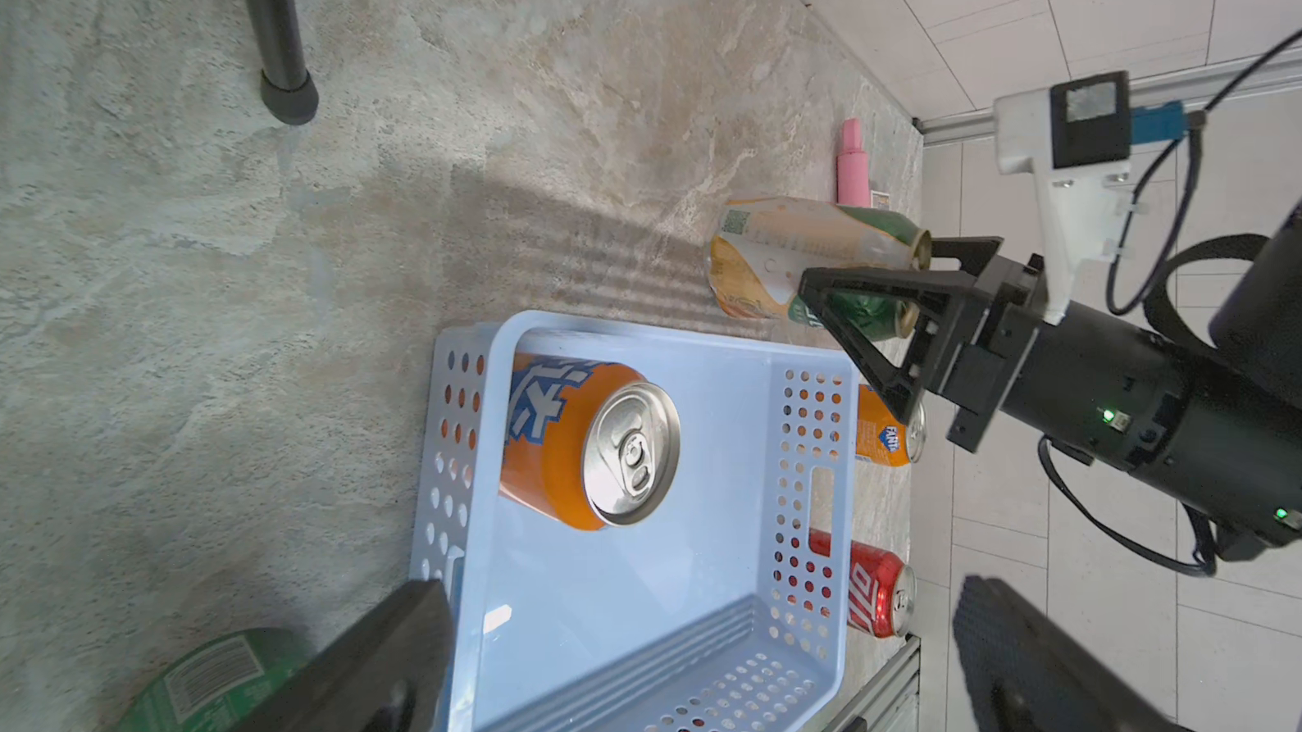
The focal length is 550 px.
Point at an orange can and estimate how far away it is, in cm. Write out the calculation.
Pixel: (594, 422)
Opposite edges: (506, 436), (678, 455)
Span in the image = √((678 - 506)² + (455 - 436)²) = 173 px
True span ≈ 7.1 cm
Depth = focal length × true span / span in the image = 550 × 7.1 / 173 = 22.6 cm
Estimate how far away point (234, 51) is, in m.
0.21
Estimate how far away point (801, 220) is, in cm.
33.9
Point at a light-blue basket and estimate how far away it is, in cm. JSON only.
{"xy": [660, 634], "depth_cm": 39.4}
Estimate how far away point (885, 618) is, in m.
0.45
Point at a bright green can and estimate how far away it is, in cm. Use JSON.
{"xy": [207, 693], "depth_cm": 18.0}
